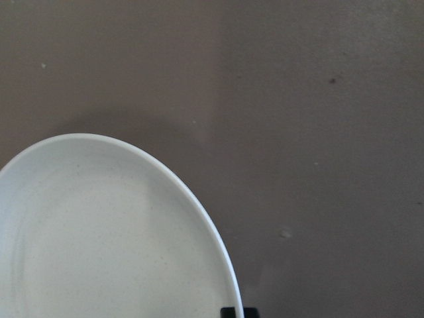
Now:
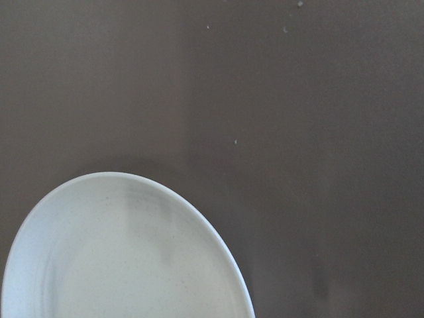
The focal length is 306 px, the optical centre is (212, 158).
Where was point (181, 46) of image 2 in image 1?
out of view
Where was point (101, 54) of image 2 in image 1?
out of view
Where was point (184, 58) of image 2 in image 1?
out of view
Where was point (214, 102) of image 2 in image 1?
out of view
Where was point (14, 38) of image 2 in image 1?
out of view
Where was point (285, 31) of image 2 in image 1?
out of view
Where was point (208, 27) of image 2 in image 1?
out of view
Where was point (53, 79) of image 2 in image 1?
out of view
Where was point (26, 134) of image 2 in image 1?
out of view
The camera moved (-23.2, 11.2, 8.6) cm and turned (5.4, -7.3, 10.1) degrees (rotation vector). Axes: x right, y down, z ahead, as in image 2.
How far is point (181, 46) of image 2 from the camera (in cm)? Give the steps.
Same point in image 1: out of view, so can't triangulate
Estimated depth: about 21.3 cm
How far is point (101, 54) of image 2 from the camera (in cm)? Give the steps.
Same point in image 1: out of view, so can't triangulate
Estimated depth: about 23.9 cm
